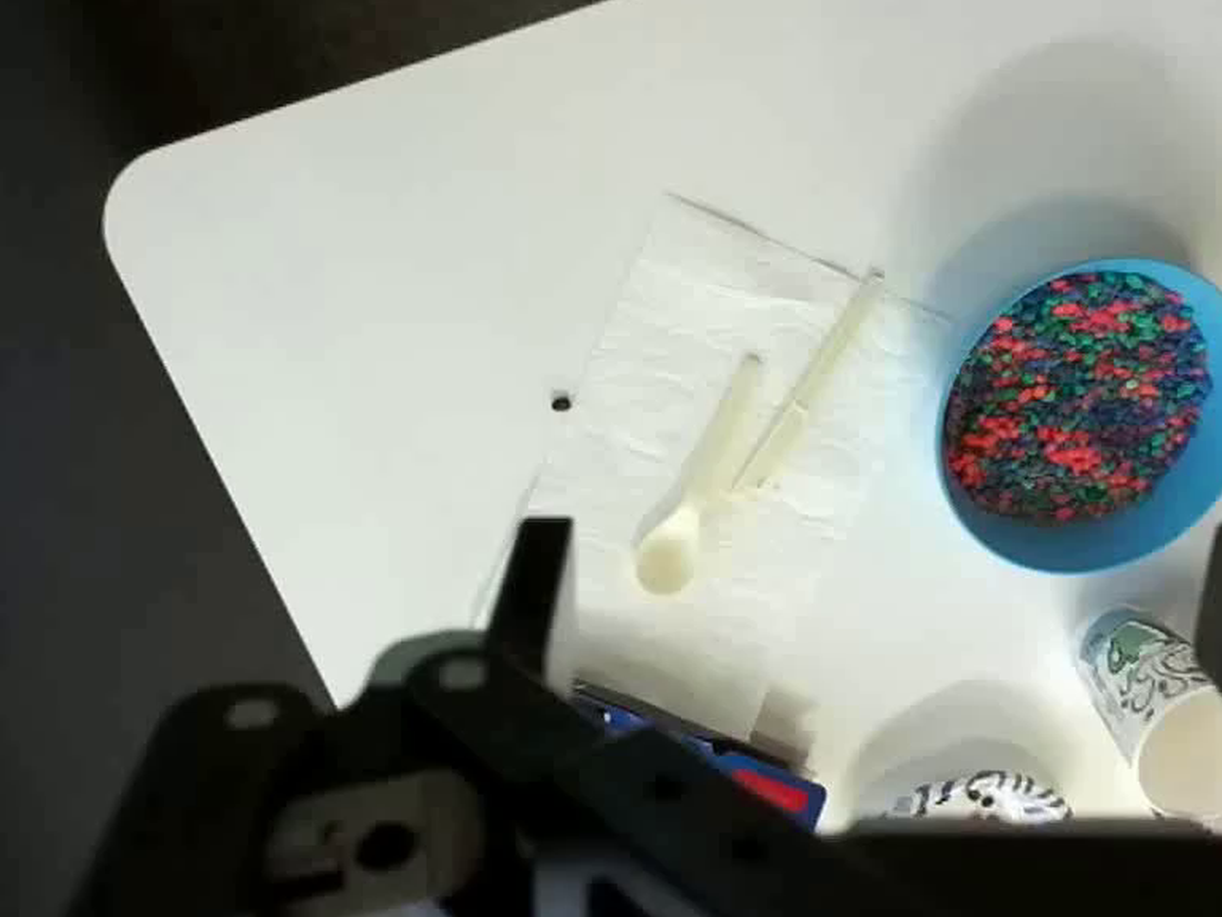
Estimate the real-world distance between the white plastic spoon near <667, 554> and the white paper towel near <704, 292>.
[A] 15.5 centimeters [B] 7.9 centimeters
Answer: [A] 15.5 centimeters
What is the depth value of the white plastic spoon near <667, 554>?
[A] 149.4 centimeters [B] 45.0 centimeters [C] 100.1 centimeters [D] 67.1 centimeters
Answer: [D] 67.1 centimeters
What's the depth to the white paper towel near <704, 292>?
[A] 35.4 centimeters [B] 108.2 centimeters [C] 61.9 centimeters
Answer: [C] 61.9 centimeters
